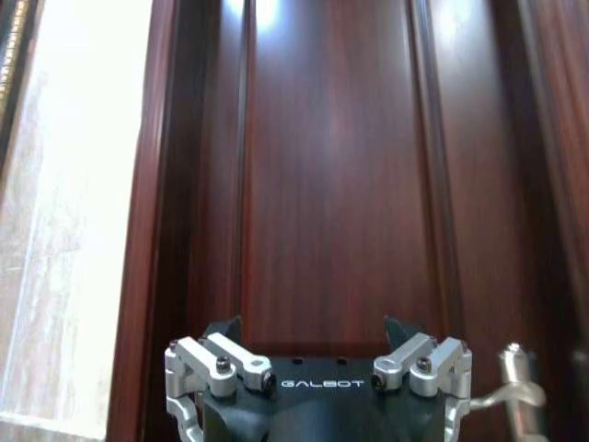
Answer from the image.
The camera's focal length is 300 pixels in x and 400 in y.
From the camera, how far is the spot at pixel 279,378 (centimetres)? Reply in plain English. From the lens, the spot at pixel 279,378 is about 12.3 cm away.
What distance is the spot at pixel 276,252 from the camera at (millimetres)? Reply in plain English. The spot at pixel 276,252 sits 618 mm from the camera.
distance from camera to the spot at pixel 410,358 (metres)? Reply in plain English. The camera is separated from the spot at pixel 410,358 by 0.133 m.
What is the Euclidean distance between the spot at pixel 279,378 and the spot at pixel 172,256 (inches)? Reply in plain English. The spot at pixel 279,378 and the spot at pixel 172,256 are 22.9 in apart.
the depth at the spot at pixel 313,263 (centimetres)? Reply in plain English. Relative to the camera, the spot at pixel 313,263 sits at a depth of 58.4 cm.
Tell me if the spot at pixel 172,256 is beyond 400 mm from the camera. Yes.
